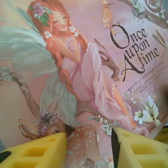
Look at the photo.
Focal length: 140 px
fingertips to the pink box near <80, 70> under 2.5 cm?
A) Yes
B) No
B)
